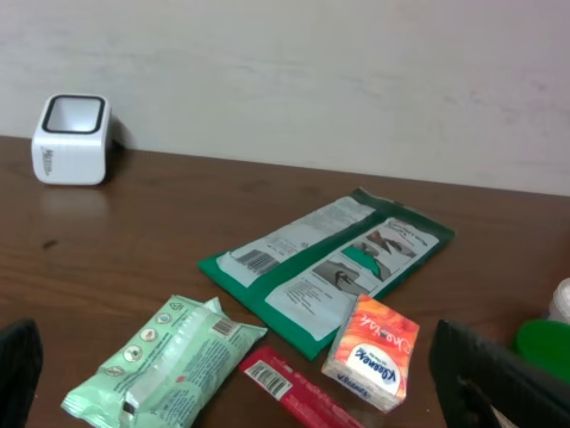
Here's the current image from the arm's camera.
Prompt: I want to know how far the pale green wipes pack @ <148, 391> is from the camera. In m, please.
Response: About 0.241m

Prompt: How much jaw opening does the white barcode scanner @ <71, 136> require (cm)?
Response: About 9.1cm

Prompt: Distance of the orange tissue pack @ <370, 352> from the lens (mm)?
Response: About 268mm

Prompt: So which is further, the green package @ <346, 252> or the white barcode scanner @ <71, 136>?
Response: The white barcode scanner

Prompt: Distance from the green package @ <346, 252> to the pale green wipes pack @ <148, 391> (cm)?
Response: About 24.3cm

